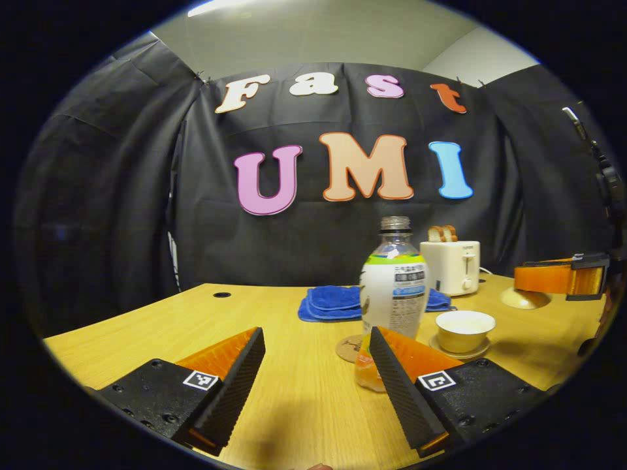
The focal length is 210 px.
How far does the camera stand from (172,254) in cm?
75.7

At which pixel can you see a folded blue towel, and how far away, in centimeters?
[332,302], 40.7 centimeters

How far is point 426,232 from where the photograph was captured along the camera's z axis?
0.75 metres

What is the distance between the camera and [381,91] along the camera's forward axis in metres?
0.78

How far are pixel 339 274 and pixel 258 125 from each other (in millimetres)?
752

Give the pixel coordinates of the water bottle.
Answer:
[394,294]

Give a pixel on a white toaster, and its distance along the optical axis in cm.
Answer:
(452, 267), 44.2 cm

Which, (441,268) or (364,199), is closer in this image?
(441,268)

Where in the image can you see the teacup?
(466, 330)

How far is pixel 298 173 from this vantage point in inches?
28.82

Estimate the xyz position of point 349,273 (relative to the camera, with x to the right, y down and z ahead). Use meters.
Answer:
(0.130, 0.159, 0.732)

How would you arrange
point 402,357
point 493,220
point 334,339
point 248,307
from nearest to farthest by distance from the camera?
point 402,357, point 334,339, point 248,307, point 493,220

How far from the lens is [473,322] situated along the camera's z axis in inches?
7.61

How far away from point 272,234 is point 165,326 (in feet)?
1.64

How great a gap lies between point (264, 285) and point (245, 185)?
1.383ft

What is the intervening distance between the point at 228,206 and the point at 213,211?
67 millimetres

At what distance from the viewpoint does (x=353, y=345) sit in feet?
0.82

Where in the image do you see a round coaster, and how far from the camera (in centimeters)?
[348,348], 24.6 centimeters

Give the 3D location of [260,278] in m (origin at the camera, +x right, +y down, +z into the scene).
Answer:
(-0.189, 0.175, 0.716)

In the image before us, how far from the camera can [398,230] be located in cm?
16.4

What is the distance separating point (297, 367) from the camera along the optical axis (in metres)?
0.21

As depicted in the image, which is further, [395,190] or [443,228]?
[395,190]
